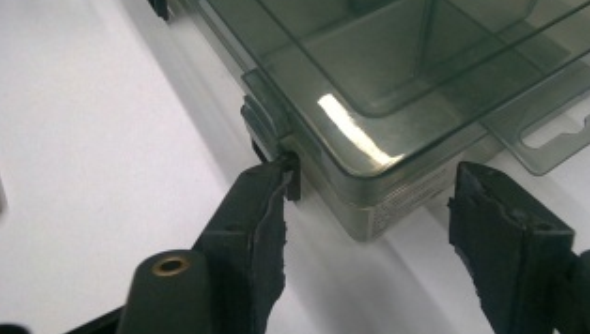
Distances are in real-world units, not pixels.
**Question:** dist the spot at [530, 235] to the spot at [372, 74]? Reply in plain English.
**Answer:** I'd say 6 cm.

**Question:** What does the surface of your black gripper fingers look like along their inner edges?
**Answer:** The inner edges look rough and ragged.

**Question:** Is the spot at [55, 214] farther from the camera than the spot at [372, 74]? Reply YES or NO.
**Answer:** YES

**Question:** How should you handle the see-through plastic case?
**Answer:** Grip it gently, keeping it level

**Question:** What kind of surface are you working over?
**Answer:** A plain white surface

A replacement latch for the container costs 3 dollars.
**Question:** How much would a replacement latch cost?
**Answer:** A replacement latch would cost 3 dollars.

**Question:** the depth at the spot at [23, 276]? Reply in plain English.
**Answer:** Roughly 14 cm from the viewpoint.

